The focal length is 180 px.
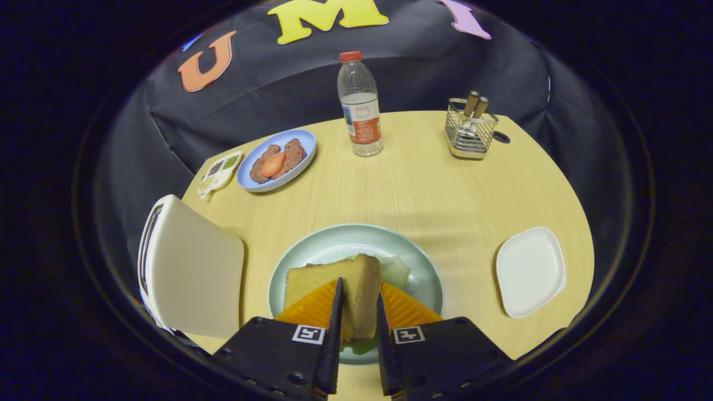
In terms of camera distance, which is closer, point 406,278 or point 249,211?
point 406,278

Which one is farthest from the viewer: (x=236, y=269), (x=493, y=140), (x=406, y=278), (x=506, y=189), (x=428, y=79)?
(x=428, y=79)

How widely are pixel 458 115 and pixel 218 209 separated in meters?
0.544

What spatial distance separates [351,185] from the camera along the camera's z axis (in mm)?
300

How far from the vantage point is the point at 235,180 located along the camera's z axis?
0.377 m

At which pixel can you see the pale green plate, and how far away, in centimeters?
(423,278), 17.3 centimeters

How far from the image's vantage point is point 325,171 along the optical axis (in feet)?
1.097

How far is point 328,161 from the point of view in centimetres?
35.1

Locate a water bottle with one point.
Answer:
(361,106)

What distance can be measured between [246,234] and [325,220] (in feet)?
0.510

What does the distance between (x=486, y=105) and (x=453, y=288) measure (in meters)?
0.273

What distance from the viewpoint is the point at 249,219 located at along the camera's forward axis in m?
0.289

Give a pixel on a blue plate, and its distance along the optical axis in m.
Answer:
(250,180), 0.342 m

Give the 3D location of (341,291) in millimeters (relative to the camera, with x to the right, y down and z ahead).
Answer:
(-15, 73, 115)

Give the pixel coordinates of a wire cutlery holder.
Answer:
[471, 131]

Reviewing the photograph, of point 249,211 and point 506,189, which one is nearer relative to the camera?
point 506,189

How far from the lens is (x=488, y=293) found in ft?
0.504

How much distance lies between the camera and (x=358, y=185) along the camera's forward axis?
0.978ft

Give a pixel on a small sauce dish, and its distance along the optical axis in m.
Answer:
(223, 170), 0.390 m

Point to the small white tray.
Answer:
(530, 269)

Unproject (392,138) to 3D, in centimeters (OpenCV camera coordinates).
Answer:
(6.8, -16.3, 36.7)

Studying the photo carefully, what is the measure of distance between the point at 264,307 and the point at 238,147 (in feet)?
1.958

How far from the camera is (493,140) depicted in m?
0.317
